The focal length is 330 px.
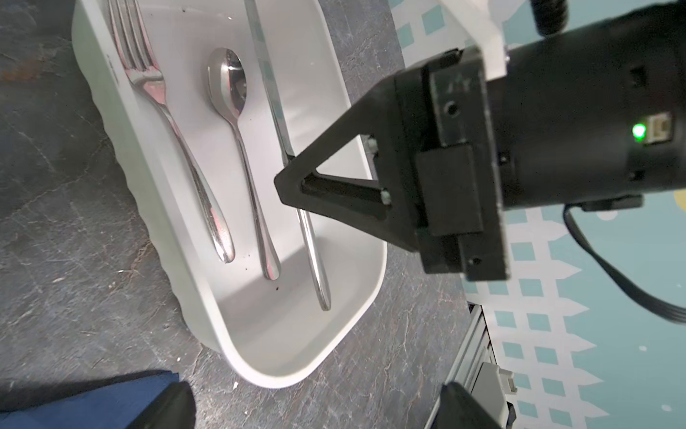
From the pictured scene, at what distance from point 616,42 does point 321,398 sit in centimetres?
28.5

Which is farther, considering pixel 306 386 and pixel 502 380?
pixel 502 380

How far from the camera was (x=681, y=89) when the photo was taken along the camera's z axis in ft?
0.317

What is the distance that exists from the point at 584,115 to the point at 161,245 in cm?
19.6

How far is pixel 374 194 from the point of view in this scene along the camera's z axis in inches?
6.20

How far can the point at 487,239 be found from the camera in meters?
0.104

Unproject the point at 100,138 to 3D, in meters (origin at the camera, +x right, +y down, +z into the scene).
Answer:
(-0.138, -0.041, 0.173)

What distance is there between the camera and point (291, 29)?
0.248 meters

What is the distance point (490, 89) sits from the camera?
113mm

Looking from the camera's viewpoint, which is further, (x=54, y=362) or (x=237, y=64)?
(x=237, y=64)

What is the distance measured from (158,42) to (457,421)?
24.6 centimetres

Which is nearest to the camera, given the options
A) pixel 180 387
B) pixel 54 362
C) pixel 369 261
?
pixel 180 387

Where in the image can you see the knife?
(261, 45)

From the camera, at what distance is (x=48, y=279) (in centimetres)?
14.8

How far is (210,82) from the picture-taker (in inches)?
8.83

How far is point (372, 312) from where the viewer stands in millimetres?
359

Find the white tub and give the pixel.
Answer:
[84,35]

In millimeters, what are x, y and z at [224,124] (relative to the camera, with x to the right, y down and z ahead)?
(-90, -63, 236)

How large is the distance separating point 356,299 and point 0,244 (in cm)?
20.5
